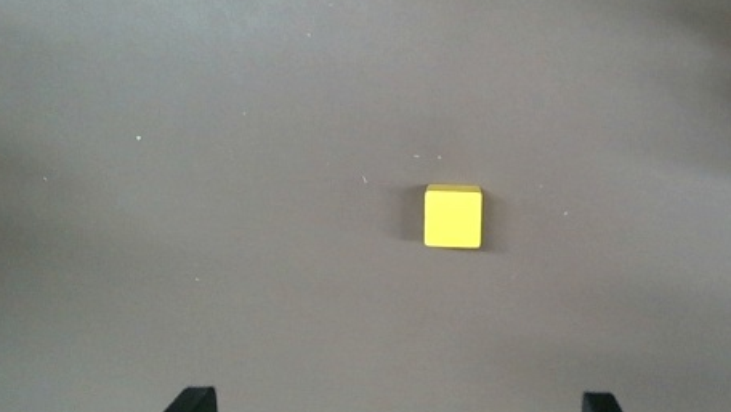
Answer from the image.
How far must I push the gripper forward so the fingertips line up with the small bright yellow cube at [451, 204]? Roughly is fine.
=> 377 millimeters
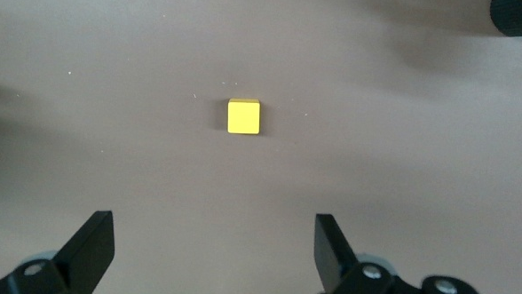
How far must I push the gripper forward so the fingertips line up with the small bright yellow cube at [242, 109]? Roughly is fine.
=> 378 millimeters
